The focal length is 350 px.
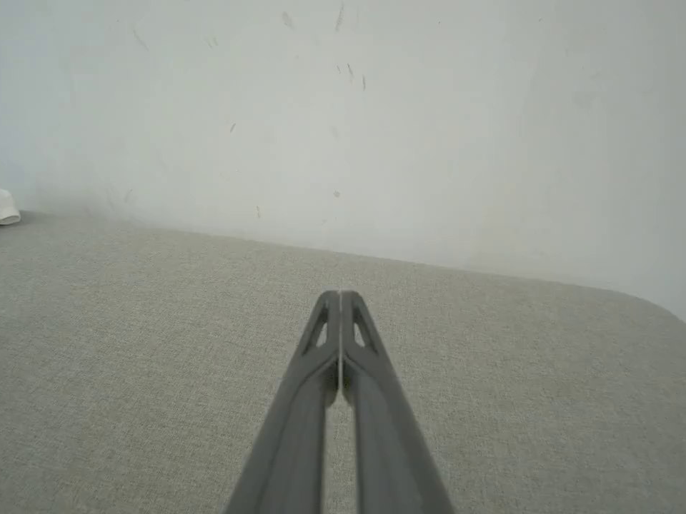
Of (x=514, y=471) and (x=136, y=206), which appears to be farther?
(x=136, y=206)

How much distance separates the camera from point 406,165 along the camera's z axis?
49.0 cm

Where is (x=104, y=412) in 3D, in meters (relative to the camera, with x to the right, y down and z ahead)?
(-0.163, 0.106, 0.236)

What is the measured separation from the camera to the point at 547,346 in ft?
1.11

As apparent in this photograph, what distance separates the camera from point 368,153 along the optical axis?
489mm

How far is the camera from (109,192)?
595mm

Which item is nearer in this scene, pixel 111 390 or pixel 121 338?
pixel 111 390

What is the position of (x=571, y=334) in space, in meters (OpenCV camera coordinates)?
(0.235, 0.080, 0.361)

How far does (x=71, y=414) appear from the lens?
9.13 inches

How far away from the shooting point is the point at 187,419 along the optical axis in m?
0.24

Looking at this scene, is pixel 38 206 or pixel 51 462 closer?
pixel 51 462

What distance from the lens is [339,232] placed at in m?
0.57

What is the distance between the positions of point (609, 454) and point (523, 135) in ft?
1.18

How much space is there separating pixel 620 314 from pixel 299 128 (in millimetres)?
463

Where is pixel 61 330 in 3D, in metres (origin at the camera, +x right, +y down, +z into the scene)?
(-0.238, 0.062, 0.292)

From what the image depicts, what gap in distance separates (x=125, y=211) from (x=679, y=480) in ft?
2.49

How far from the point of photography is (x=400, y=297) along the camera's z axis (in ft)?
1.25

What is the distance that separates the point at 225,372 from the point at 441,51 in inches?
16.20

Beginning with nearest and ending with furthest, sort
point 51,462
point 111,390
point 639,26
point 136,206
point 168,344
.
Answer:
point 51,462 < point 111,390 < point 168,344 < point 639,26 < point 136,206

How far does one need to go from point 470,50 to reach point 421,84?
6.5 cm

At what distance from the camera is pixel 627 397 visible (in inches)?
11.44

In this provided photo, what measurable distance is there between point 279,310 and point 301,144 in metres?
0.26

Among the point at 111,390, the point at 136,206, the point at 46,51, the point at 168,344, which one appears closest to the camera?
the point at 111,390
